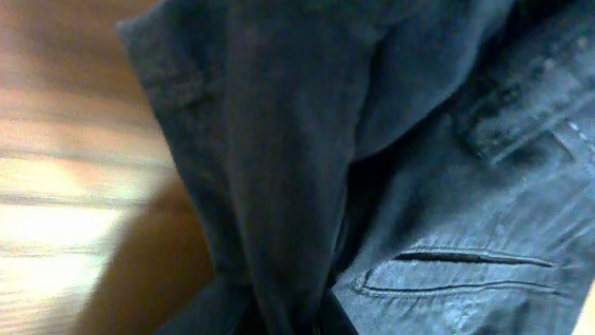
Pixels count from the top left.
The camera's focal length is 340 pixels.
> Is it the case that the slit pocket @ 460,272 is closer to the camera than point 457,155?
No.
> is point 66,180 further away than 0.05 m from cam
Yes.
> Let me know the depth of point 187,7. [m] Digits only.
0.106
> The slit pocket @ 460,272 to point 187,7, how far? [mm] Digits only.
208
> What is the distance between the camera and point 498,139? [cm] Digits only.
19.1
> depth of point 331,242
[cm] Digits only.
15.5
